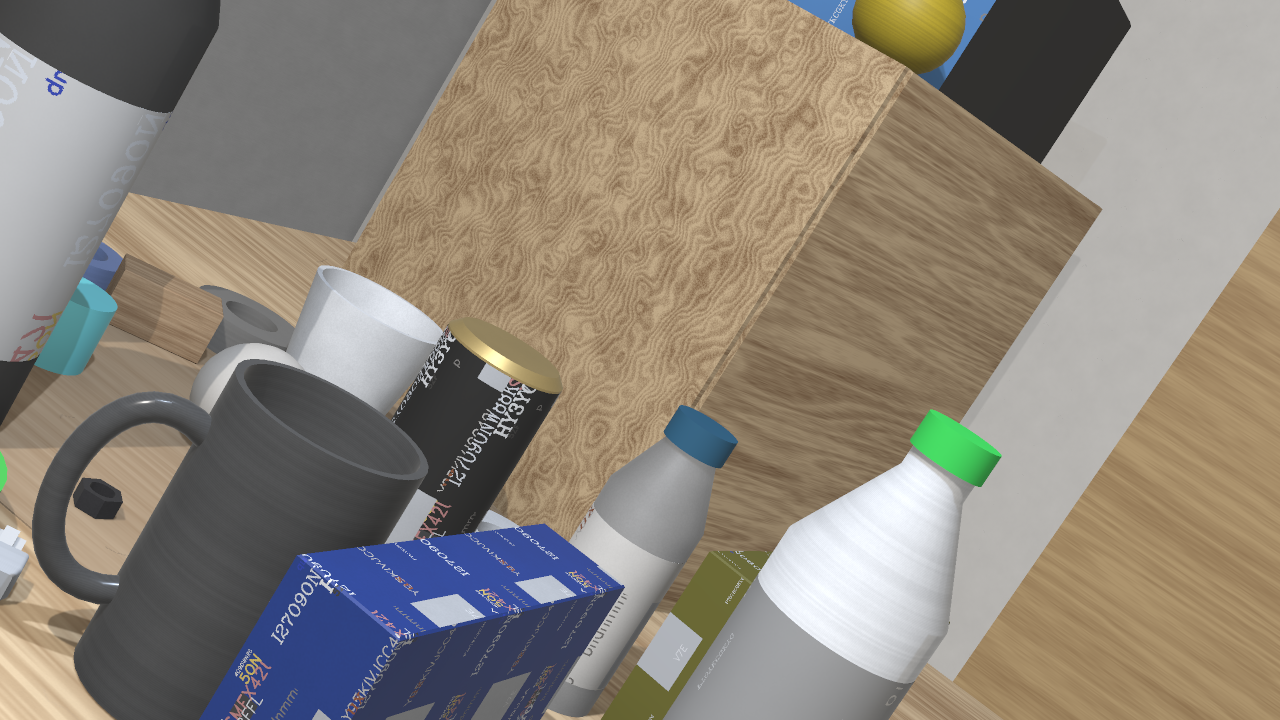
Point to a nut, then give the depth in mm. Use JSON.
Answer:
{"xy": [97, 498], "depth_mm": 640}

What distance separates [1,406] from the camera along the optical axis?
0.64 meters

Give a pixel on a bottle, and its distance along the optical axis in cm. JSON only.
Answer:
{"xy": [644, 541], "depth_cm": 70.6}

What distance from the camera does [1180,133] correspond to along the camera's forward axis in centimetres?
308.6

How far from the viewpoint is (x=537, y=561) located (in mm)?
583

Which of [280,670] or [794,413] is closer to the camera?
[280,670]

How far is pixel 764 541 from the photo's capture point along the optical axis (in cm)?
95.4

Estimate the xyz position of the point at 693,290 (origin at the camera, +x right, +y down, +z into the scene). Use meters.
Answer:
(0.028, -0.037, 0.876)

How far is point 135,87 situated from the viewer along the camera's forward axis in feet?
1.96

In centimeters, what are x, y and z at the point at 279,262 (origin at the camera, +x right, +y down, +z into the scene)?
(-25.0, -6.8, 114.9)

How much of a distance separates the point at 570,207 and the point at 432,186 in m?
0.12

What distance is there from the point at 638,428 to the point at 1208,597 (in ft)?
4.76

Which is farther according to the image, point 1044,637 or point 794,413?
point 1044,637

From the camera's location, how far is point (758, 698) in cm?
57.8

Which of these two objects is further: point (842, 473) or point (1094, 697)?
point (1094, 697)

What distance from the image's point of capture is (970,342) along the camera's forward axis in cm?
97.6

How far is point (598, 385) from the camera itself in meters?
0.90

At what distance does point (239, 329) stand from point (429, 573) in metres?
0.42

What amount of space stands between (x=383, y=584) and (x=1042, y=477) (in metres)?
2.75
